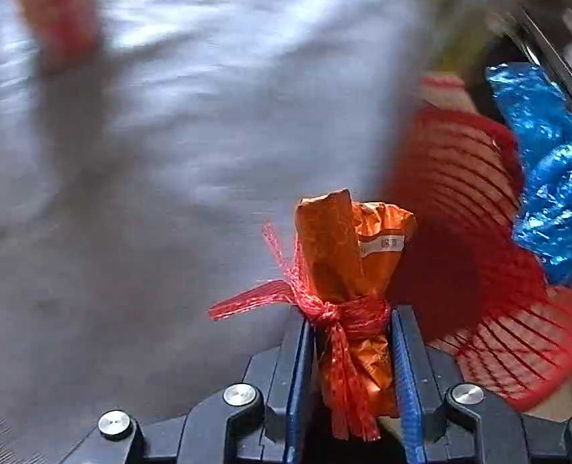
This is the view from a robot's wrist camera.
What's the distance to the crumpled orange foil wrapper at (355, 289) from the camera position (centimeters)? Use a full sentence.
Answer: The crumpled orange foil wrapper at (355, 289) sits 11 centimeters from the camera.
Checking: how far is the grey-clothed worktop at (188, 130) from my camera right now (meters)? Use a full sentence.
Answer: The z-distance from the camera to the grey-clothed worktop at (188, 130) is 0.21 meters.
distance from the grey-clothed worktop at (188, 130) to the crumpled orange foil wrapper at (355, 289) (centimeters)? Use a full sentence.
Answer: Going straight from the grey-clothed worktop at (188, 130) to the crumpled orange foil wrapper at (355, 289) covers 14 centimeters.
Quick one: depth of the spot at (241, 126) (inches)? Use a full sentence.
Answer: The distance from the camera to the spot at (241, 126) is 8 inches.
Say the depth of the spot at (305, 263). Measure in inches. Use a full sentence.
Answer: From the lens, the spot at (305, 263) is about 4 inches away.
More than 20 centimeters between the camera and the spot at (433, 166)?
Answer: Yes.
